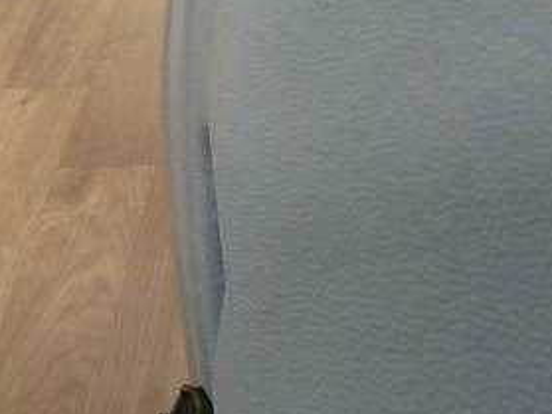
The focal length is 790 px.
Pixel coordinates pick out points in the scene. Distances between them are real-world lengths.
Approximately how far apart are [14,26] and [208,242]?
1.041 meters

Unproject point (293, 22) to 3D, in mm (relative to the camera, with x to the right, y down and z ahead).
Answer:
(1, -18, 78)

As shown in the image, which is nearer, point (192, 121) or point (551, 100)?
point (551, 100)

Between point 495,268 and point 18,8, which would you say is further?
point 18,8

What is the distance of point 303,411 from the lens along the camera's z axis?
0.236 ft

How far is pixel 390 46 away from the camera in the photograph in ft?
0.238

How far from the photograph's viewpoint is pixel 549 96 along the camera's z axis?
0.220ft

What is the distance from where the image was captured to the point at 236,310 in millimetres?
80

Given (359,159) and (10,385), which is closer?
(359,159)

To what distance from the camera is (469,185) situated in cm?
6.7

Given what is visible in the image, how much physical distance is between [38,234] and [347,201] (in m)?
0.768

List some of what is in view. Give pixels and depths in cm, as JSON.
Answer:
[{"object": "pale blue-white slide sandal", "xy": [491, 234], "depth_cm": 6.7}]

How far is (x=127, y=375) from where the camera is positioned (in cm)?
67.0

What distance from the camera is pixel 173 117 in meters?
0.103

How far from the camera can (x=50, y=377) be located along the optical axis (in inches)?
26.72

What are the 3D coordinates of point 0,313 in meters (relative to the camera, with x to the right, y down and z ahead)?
(-0.267, 0.104, 0.736)

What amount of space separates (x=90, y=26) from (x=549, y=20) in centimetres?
99.5
